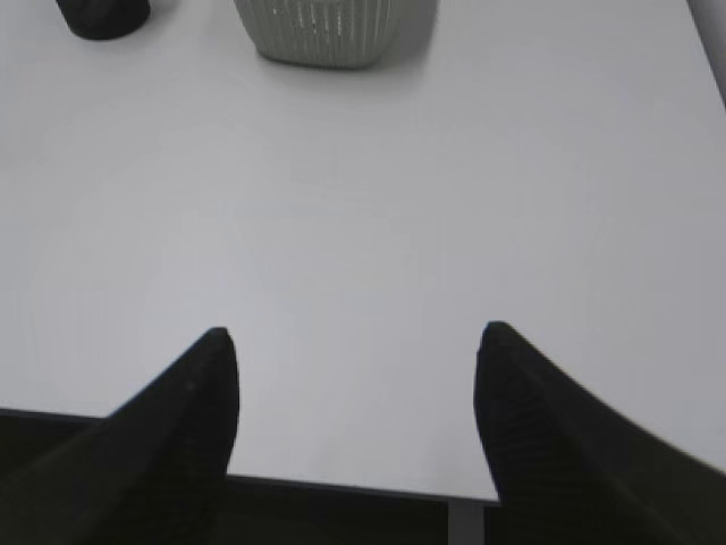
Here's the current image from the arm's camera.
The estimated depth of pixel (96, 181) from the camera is 42.1 cm.
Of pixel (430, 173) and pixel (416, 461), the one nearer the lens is pixel (416, 461).
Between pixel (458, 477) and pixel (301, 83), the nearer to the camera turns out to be pixel (458, 477).
